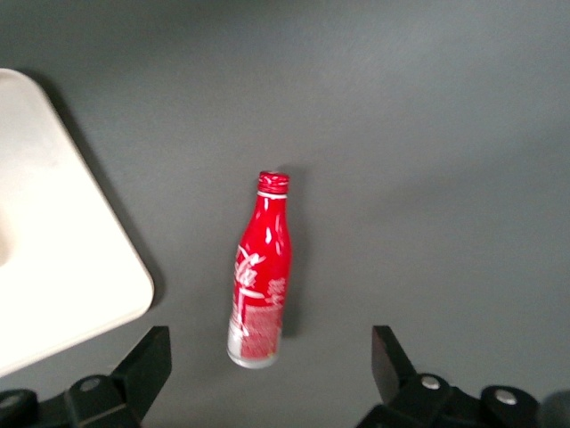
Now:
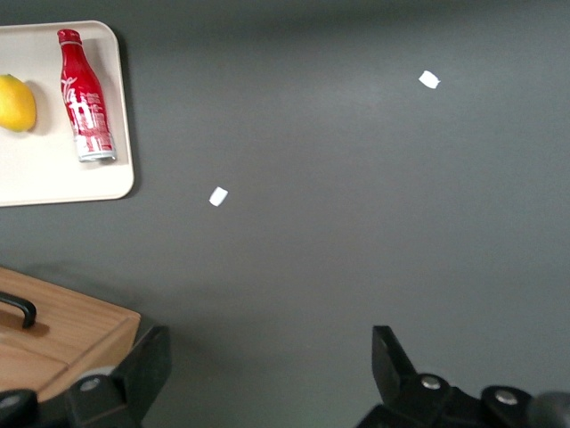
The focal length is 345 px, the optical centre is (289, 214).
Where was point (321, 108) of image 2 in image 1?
[393, 65]
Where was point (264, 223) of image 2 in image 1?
[362, 271]
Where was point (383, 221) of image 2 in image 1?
[542, 205]
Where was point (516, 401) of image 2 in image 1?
on the gripper
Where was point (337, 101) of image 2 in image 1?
[417, 43]
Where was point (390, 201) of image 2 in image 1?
[546, 172]
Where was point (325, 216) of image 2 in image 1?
[450, 229]
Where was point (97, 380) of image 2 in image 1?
on the gripper
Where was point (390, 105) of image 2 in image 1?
[507, 16]
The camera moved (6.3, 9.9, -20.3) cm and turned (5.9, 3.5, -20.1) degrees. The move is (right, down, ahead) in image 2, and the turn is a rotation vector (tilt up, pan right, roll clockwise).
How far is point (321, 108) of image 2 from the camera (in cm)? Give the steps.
In image 1: (393, 65)
Lens distortion: small
Without the rotation = (393, 65) rotated by (-5.9, -3.5, 20.1) degrees = (404, 146)
Shift in x = 404 - 321 = 83 px
Pixels from centre = 404 - 289 = 115 px
Depth = (focal length · move right - pixels from centre · move ahead) / shift = (345 · 6.3 - 115 · (-20.3)) / 83 = (2173.5 - (-2334.5)) / 83 = 4508 / 83 = 54.3 cm
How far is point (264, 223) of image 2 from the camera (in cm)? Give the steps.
In image 1: (362, 271)
Lens distortion: small
Without the rotation = (362, 271) rotated by (-5.9, -3.5, 20.1) degrees = (312, 325)
Shift in y = 325 - 223 = 102 px
Pixels from centre = 325 - 214 = 111 px
Depth = (focal length · move down - pixels from centre · move ahead) / shift = (345 · 9.9 - 111 · (-20.3)) / 102 = (3415.5 - (-2253.3)) / 102 = 5668.8 / 102 = 55.6 cm
